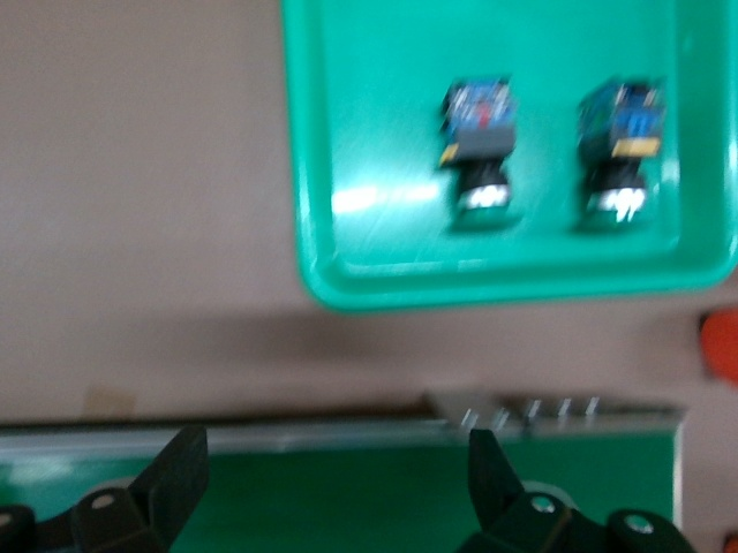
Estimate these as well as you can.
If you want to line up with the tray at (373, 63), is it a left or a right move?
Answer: right
